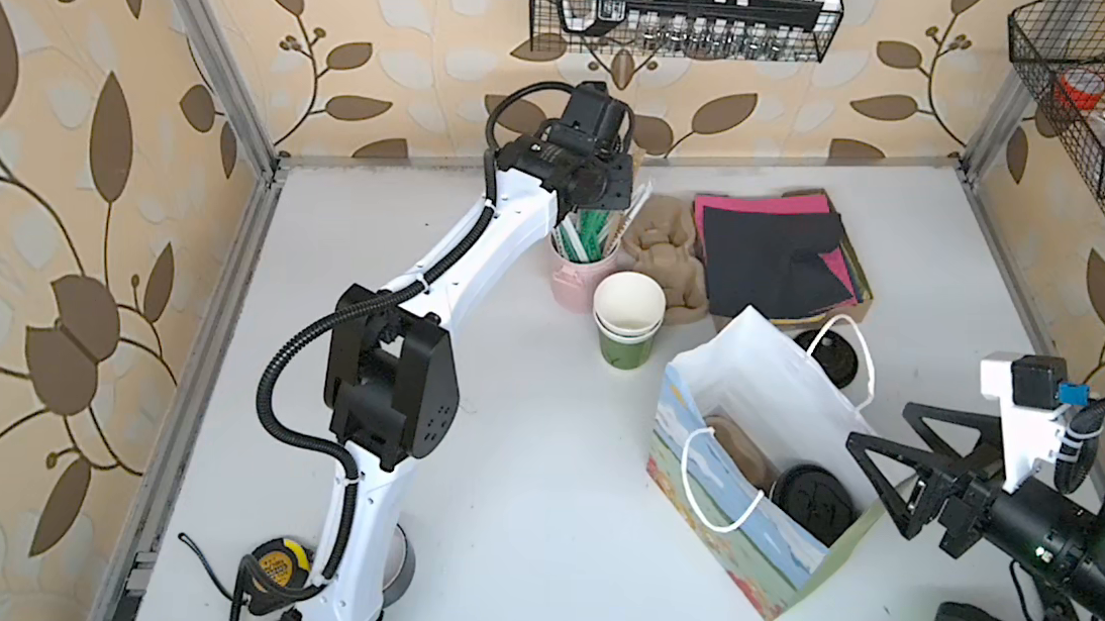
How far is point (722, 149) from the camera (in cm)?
124.8
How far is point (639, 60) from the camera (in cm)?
111.7
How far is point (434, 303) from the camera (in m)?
0.571
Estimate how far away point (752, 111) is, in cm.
118.5
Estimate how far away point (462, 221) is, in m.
0.631
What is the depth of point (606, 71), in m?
1.129
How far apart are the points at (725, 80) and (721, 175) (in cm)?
15.6
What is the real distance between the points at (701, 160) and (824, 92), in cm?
22.2
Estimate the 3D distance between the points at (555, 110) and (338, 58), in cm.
33.5
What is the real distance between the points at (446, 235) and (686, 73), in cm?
62.8
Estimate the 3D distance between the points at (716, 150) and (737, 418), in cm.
52.3
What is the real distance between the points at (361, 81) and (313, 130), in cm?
13.7
